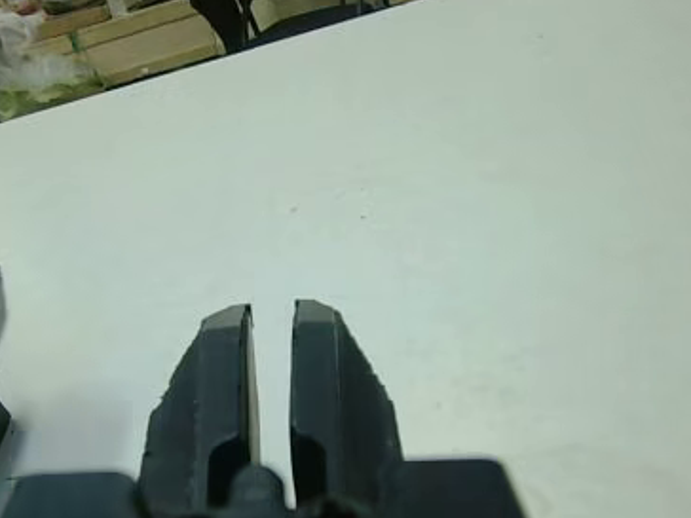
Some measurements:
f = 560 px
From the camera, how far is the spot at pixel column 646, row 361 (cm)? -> About 17.9 centimeters.
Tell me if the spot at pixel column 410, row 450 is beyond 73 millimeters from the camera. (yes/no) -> Yes.
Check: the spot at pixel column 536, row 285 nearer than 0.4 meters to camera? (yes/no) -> Yes.
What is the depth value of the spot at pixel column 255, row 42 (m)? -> About 2.319 meters.
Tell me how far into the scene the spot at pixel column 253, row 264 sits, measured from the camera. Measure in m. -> About 0.271 meters.
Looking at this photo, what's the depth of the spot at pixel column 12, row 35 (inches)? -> About 97.5 inches.
